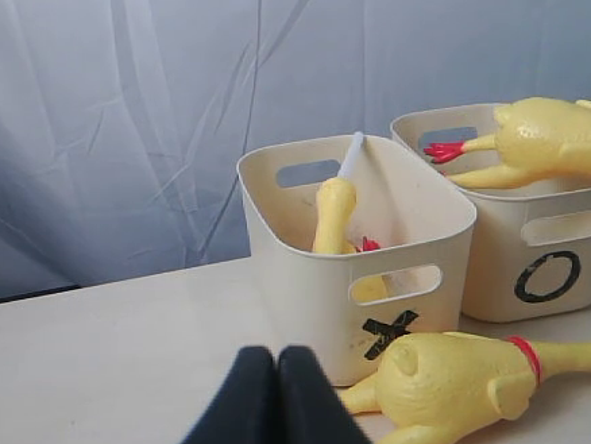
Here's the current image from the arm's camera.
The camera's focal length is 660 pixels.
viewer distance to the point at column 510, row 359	0.531 m
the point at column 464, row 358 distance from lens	0.515 m
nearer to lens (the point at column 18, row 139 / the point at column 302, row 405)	the point at column 302, row 405
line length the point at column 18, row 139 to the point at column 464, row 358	0.601 m
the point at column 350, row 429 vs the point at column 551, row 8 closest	the point at column 350, row 429
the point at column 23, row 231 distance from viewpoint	0.946 m
